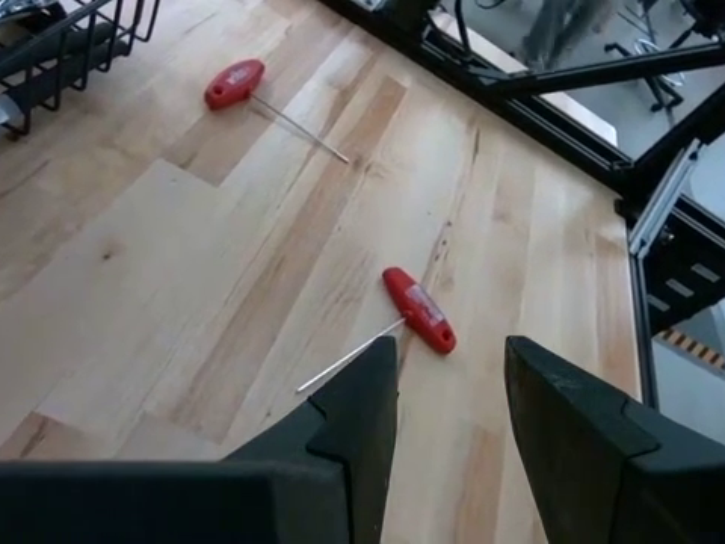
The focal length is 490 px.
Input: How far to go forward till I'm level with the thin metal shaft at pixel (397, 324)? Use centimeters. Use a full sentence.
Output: To be level with the thin metal shaft at pixel (397, 324), the gripper must still advance 23.3cm.
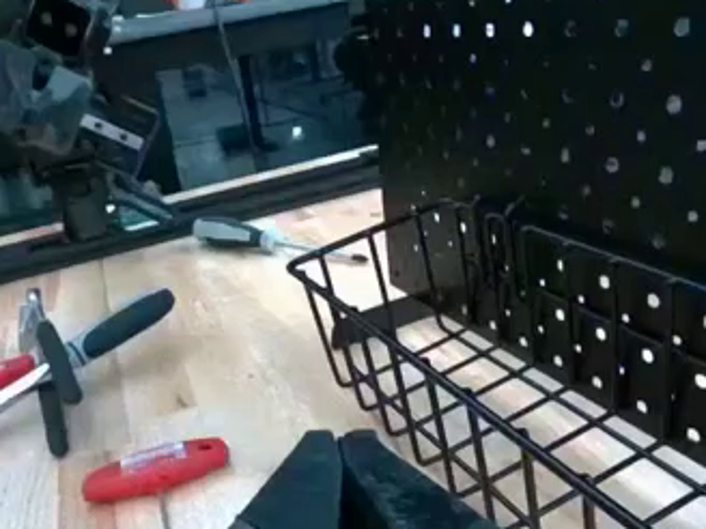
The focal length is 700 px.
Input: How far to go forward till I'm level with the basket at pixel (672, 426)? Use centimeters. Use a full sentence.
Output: To be level with the basket, the gripper must still advance 16.7cm.
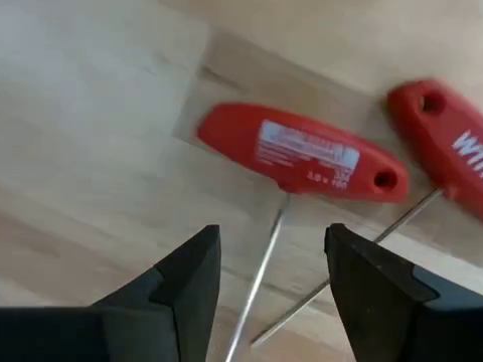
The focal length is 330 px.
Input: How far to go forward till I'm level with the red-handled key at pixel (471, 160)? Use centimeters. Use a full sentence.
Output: To be level with the red-handled key at pixel (471, 160), the gripper must still advance 1.5cm.
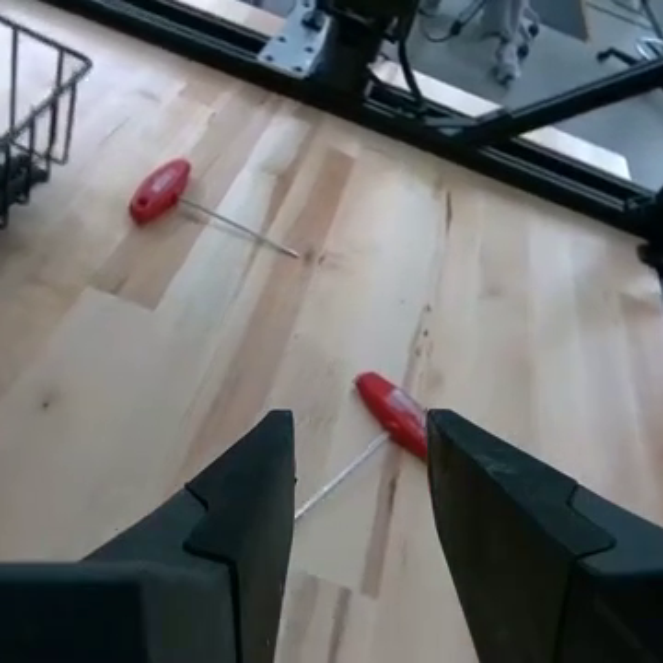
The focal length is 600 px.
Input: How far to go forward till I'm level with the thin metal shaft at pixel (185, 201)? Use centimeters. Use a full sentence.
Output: To be level with the thin metal shaft at pixel (185, 201), the gripper must still advance 37.1cm.
